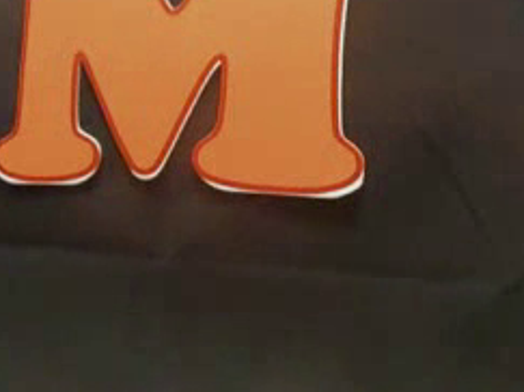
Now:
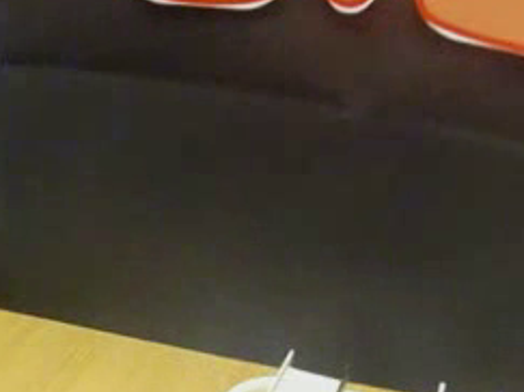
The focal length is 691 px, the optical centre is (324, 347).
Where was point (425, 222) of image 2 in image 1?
[232, 344]
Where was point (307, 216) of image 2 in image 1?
[140, 349]
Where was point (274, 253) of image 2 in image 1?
[121, 384]
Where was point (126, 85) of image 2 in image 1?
out of view
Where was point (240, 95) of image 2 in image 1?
[77, 254]
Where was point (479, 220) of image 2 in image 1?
[274, 337]
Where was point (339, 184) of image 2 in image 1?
[160, 319]
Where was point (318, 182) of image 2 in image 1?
[143, 319]
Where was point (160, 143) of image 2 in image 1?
[24, 297]
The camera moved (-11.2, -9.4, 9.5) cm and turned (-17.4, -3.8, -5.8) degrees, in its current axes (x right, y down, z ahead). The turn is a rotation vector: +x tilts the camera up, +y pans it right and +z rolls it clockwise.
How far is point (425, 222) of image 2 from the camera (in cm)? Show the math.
In image 1: (232, 344)
Lens distortion: too large to triangulate
Depth ≈ 52.6 cm
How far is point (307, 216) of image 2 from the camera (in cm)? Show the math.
In image 1: (140, 349)
Lens distortion: too large to triangulate
Depth ≈ 54.5 cm
